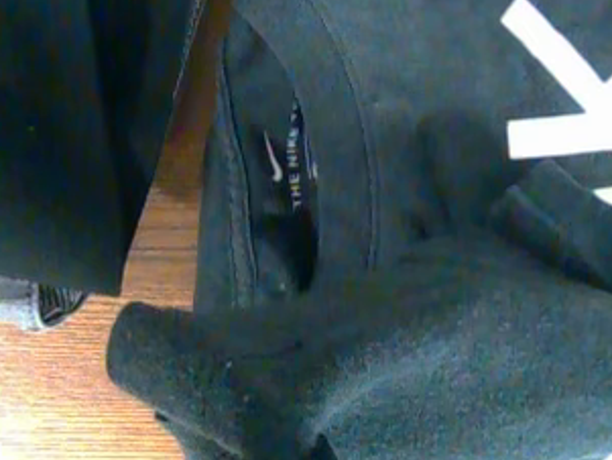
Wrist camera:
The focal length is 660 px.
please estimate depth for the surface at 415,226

25.1 cm

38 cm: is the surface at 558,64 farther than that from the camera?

No

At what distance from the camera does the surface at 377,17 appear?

23.5 cm

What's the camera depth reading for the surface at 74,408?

25.0 cm

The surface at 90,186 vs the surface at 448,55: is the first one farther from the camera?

No

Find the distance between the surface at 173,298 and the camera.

24.9 cm

